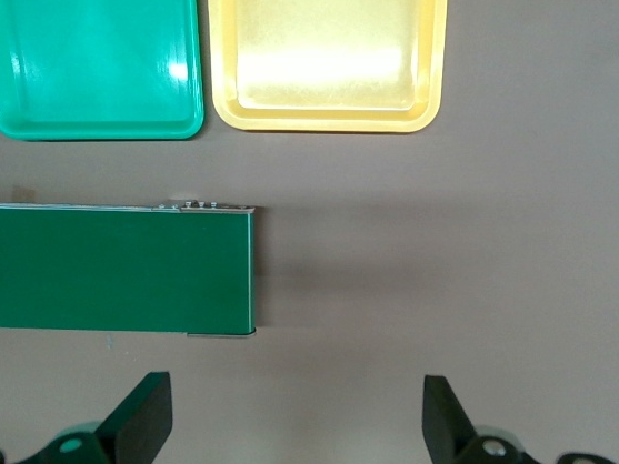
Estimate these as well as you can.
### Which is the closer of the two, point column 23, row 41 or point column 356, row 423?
Point column 23, row 41.

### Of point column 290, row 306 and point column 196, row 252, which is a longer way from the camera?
Point column 290, row 306.

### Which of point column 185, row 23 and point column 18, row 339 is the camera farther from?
Point column 18, row 339.

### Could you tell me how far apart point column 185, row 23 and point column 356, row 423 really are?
About 0.578 m.

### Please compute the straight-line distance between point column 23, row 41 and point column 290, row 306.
About 0.461 m.

